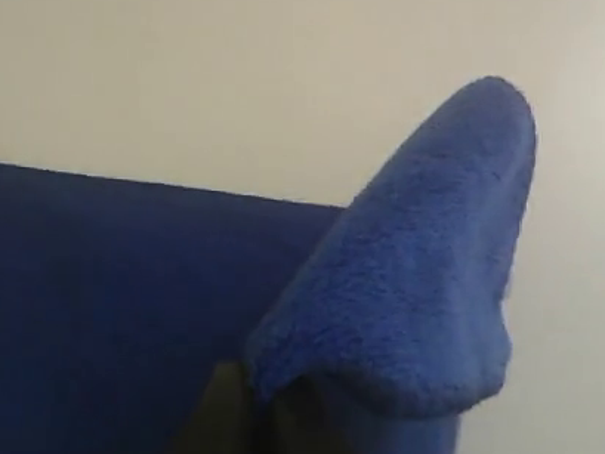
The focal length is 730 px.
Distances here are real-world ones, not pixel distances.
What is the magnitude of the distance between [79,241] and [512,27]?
0.214 m

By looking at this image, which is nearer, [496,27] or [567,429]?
[567,429]

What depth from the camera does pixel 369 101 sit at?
1.070 ft

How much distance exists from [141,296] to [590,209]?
0.189m

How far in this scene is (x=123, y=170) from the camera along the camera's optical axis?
0.312 metres

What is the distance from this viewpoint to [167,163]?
31.4 centimetres

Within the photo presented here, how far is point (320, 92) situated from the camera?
326 mm

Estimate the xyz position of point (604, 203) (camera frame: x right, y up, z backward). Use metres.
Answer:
(0.126, 0.010, -0.316)

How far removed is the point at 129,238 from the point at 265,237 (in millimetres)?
55

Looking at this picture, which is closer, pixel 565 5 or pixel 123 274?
pixel 123 274

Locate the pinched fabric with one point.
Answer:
(422, 278)

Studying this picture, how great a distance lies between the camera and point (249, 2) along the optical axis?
0.338m

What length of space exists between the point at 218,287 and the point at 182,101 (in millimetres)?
92

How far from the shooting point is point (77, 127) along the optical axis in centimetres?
31.7

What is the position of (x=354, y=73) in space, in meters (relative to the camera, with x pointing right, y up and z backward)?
(0.023, 0.069, -0.330)

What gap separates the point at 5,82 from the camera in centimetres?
32.1

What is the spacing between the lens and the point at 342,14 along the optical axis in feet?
1.109
